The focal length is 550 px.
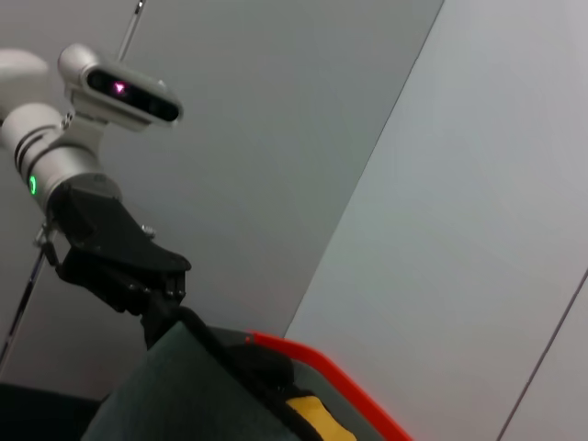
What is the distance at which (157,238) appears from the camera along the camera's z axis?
79.3 cm

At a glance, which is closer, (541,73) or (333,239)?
(541,73)

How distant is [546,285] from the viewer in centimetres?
62.0

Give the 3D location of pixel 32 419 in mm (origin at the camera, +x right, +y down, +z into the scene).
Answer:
(-335, 247, 703)

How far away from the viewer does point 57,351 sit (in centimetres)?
78.9

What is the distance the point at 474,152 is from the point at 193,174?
388 mm

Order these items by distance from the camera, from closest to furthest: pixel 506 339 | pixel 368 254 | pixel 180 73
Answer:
pixel 506 339
pixel 180 73
pixel 368 254

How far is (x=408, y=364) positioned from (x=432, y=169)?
0.278 m

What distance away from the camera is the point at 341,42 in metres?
0.819

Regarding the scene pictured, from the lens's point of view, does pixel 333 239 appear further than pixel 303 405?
Yes

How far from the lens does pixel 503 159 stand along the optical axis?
2.343 ft

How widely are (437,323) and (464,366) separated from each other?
0.217 ft

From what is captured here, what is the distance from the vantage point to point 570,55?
0.677 meters

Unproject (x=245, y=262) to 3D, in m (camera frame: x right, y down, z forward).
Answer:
(-0.086, 0.063, 0.871)

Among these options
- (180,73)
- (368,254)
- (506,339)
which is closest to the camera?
(506,339)

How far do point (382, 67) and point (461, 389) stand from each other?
1.596ft

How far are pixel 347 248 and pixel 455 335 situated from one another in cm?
25.5

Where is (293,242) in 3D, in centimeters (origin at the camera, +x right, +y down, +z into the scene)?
(-1.1, 3.2, 90.0)

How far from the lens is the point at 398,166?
86.5cm

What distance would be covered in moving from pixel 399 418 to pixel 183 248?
37.9 centimetres

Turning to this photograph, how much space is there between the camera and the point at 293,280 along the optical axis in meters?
0.923

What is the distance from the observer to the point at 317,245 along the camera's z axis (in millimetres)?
925

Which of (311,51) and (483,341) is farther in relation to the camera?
(311,51)
